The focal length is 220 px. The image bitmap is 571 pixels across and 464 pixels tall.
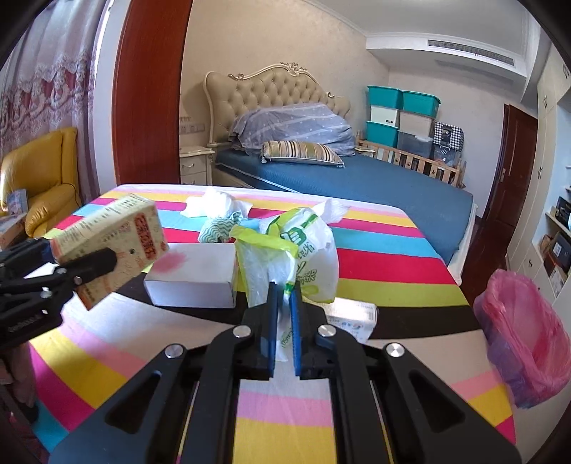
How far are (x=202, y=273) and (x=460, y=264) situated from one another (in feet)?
2.989

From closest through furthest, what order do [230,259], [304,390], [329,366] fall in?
[329,366]
[304,390]
[230,259]

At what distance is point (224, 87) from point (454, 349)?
2.190 metres

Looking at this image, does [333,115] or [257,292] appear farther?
[333,115]

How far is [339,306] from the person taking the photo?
0.157m

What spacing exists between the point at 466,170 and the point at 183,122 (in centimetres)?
408.8

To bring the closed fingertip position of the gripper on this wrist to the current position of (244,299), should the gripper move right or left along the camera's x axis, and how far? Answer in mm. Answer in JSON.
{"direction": "left", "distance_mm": 43}

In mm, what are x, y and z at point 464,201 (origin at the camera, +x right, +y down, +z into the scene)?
(1330, -243, 1217)

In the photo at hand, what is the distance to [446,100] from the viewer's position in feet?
8.062

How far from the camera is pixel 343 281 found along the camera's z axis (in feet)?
0.826

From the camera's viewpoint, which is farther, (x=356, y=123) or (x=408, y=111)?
(x=356, y=123)

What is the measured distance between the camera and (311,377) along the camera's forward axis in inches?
2.53

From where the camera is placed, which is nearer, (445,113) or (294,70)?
(294,70)

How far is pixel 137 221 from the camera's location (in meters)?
0.141

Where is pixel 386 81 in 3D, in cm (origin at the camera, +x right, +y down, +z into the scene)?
(196.6, -296.6, 316.2)

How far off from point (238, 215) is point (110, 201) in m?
0.382

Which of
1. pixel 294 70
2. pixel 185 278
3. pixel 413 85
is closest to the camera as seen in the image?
pixel 185 278

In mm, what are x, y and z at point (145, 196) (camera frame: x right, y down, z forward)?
(-337, -91, 448)

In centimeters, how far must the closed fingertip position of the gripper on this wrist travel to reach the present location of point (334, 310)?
4.8

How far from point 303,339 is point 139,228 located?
14.4 centimetres

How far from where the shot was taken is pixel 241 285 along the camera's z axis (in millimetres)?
235

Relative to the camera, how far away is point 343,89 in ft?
8.610

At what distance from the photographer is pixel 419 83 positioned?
272.6cm

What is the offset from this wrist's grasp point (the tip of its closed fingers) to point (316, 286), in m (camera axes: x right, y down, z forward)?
(0.020, -0.002, 0.014)

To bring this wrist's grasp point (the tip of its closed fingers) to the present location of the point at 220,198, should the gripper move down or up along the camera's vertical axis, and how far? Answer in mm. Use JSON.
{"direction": "up", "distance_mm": 94}

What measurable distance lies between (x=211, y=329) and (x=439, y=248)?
0.817 meters

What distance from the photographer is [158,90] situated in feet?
1.870
